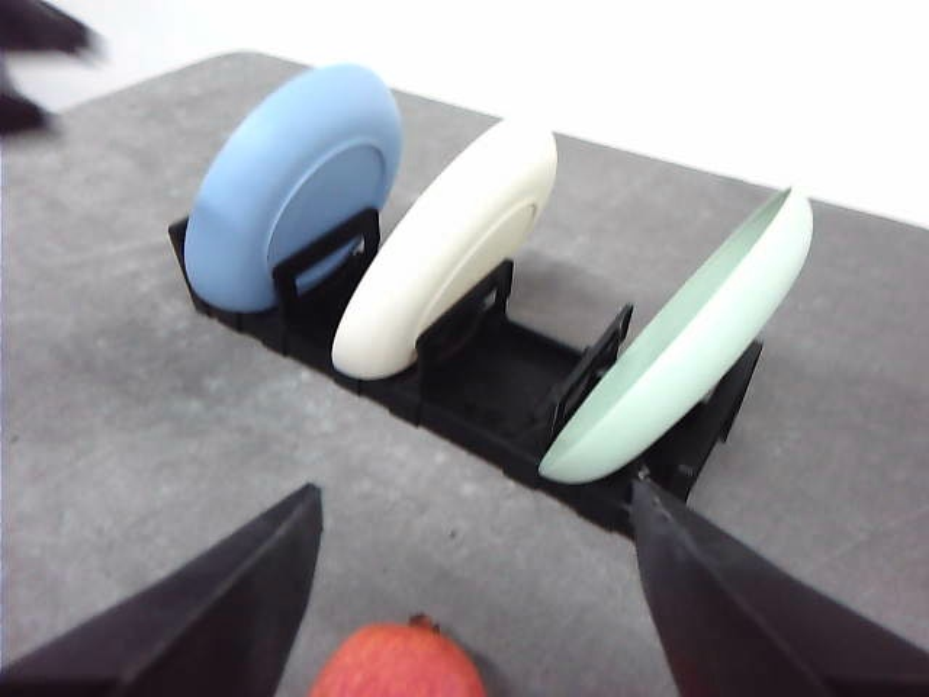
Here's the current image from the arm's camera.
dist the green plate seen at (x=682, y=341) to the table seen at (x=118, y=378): 40.0 centimetres
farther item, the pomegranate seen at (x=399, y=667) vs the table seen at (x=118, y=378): the table
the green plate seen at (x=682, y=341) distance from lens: 26.5 centimetres
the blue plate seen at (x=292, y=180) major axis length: 18.1 centimetres
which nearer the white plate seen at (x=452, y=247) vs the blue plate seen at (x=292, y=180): the white plate
